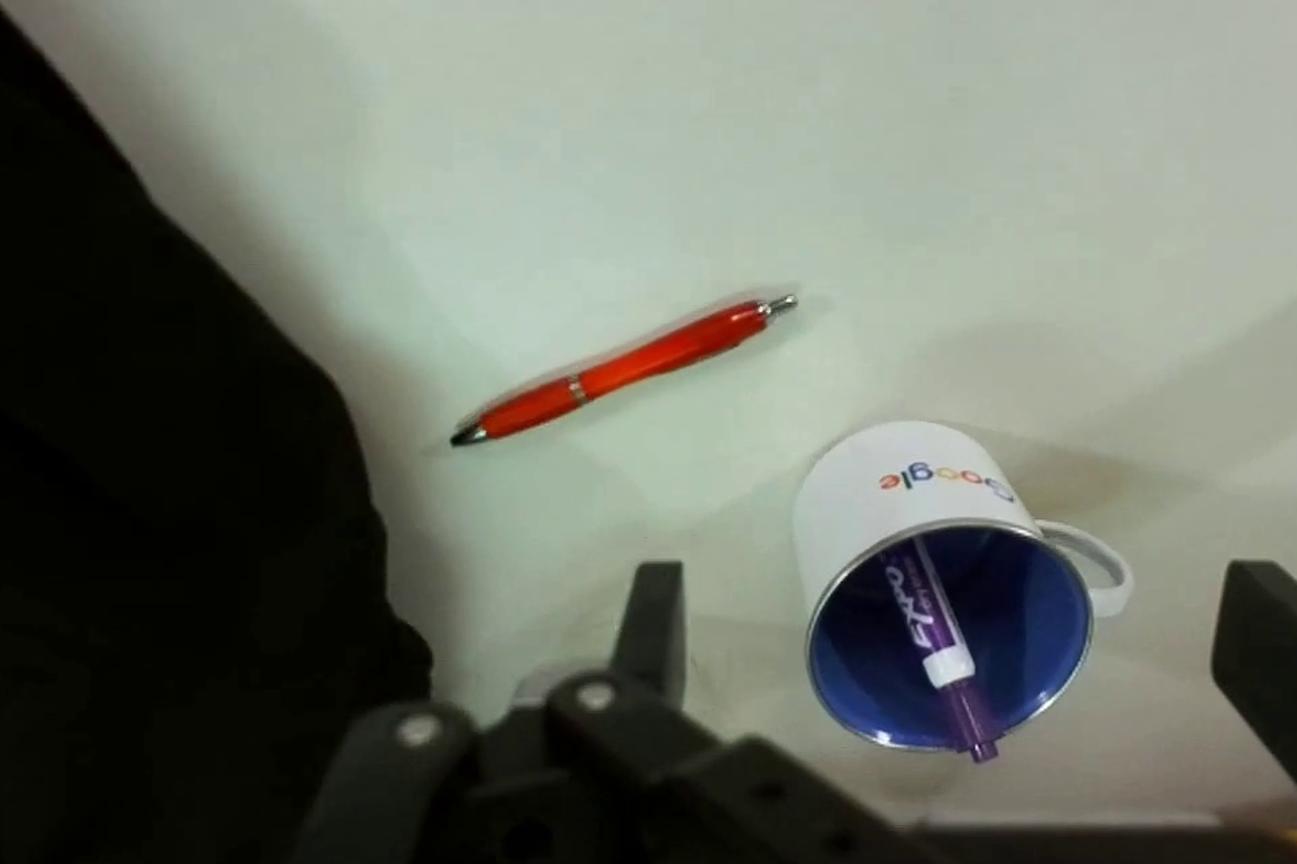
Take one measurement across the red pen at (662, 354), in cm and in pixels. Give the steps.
True size ≈ 13.7 cm
Endpoints: (451, 442), (795, 300)
Apparent size = √((795 - 451)² + (442 - 300)²) = 372 px
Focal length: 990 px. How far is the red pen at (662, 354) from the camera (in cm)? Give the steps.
Distance from the camera = focal length × true size / apparent size = 990 × 13.7 / 372 = 36.5 cm
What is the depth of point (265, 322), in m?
0.32
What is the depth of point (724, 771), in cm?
9.4
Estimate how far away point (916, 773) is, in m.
0.48
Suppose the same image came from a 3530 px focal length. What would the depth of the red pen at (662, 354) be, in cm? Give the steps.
Distance from the camera = focal length × true size / apparent size = 3530 × 13.7 / 372 = 130.0 cm
